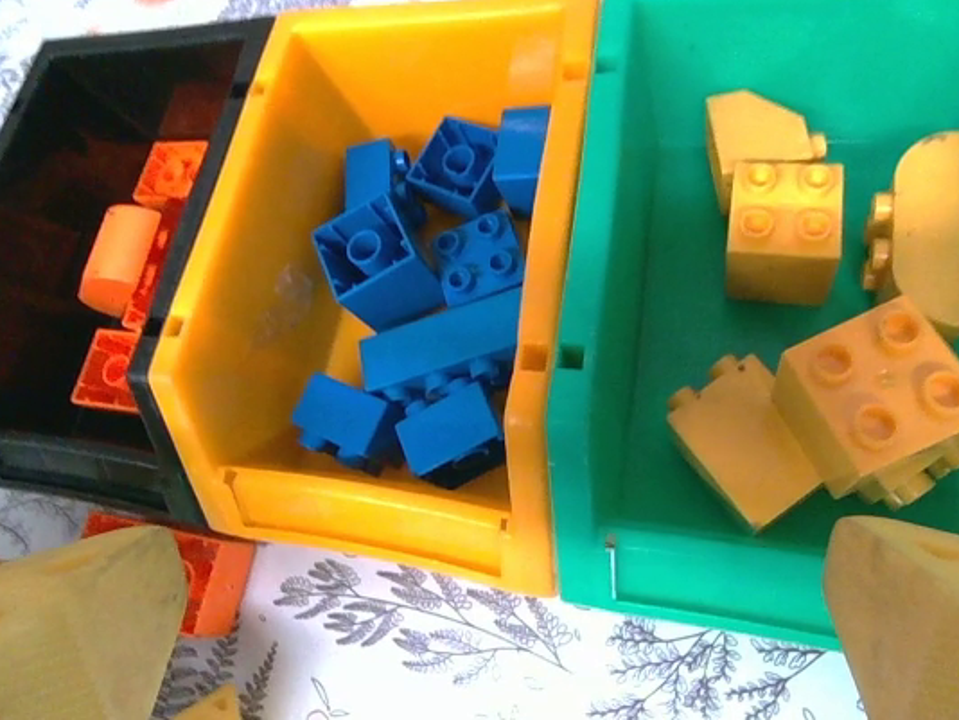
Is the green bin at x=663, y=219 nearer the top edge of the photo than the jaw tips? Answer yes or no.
Yes.

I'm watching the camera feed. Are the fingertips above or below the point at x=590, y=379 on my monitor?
Below.

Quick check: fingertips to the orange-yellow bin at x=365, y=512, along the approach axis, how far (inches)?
3.6 in.

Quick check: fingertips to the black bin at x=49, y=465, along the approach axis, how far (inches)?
5.4 in.

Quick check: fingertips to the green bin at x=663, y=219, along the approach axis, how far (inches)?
6.9 in.

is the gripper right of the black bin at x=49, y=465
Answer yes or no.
Yes.

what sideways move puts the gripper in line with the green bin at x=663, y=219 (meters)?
0.062 m to the right.

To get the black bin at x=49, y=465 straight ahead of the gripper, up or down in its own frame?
Down.

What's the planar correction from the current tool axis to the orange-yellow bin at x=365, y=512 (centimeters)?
3.9 cm to the left and 7.7 cm down.

